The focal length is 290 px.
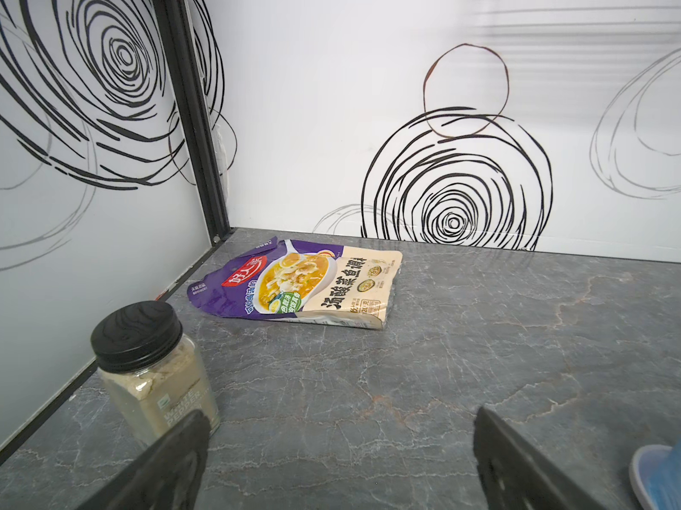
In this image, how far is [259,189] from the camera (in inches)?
21.20

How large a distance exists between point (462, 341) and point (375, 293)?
0.10 metres

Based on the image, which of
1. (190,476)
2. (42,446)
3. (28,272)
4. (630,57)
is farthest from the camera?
(630,57)

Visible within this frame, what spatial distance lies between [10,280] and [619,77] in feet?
2.40

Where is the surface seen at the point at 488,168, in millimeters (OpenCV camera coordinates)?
(242, -131, 465)

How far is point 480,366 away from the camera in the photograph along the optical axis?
0.27 m

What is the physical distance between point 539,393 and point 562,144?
0.36m

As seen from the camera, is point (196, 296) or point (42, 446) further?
point (196, 296)

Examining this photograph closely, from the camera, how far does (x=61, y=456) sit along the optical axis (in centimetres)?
20.6

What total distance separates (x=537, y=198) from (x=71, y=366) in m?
0.67

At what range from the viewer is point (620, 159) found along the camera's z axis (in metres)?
0.43

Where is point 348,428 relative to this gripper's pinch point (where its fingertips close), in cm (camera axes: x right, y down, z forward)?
(0.6, 7.7, 12.9)

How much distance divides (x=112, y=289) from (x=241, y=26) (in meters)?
0.39

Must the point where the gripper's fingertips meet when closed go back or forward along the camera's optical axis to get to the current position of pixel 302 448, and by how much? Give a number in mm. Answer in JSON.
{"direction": "forward", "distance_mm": 116}

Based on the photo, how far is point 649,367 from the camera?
273 millimetres

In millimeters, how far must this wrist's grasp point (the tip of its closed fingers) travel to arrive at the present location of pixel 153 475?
53

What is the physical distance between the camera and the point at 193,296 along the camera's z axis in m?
0.33

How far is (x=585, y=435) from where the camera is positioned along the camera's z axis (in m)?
0.22

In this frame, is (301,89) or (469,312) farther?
(301,89)

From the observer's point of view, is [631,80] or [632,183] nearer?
[631,80]

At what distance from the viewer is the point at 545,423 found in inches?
8.96

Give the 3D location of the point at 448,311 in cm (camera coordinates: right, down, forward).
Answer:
(12.8, 6.3, 33.8)

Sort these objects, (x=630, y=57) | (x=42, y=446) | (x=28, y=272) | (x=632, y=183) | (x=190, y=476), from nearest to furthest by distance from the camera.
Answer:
(x=190, y=476) → (x=42, y=446) → (x=28, y=272) → (x=630, y=57) → (x=632, y=183)

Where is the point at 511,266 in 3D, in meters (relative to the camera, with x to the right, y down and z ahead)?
(0.254, 0.016, 0.422)

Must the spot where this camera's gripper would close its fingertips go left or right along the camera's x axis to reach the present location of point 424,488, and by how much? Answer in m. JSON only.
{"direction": "right", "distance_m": 0.056}

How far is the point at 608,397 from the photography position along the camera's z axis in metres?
0.25

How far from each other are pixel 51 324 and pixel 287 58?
17.09 inches
